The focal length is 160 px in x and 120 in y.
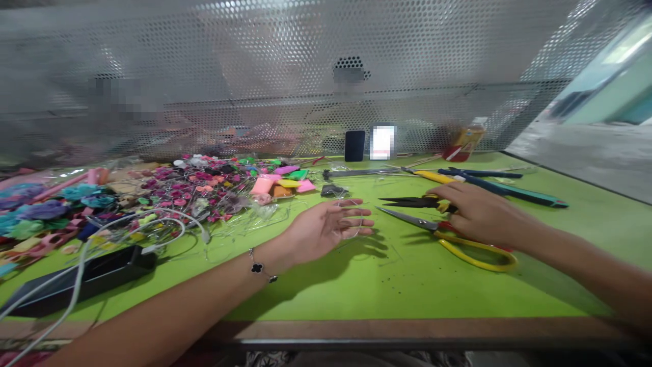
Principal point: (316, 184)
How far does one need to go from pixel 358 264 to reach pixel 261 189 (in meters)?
0.33

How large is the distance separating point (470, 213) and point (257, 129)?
3.246ft

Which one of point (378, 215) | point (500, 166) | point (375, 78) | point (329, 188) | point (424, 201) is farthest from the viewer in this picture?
point (375, 78)

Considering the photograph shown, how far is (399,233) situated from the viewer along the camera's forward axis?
1.035ft

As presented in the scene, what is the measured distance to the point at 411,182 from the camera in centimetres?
47.7

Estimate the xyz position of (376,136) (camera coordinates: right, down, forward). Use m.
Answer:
(0.220, -0.235, 0.593)

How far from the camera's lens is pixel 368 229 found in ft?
0.81

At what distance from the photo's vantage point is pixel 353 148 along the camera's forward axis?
0.59 metres

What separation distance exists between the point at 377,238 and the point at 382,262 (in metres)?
0.05

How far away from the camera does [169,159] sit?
0.68m

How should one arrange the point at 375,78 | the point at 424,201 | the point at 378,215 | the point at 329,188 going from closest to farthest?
the point at 424,201 → the point at 378,215 → the point at 329,188 → the point at 375,78

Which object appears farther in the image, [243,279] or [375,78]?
[375,78]

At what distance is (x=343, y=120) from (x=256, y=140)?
0.51 metres

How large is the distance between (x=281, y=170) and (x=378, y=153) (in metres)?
0.37

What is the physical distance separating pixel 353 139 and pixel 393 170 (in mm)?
203

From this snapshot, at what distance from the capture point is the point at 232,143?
755mm

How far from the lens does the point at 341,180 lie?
50.6 centimetres

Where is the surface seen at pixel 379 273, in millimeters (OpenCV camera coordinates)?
(98, 188, 252)

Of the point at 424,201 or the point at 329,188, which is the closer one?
the point at 424,201

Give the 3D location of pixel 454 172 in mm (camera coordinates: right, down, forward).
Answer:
(423, -48, 493)

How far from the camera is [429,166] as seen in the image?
543 mm

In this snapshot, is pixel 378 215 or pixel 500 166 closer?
pixel 378 215

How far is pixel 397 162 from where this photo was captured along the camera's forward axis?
1.939 feet
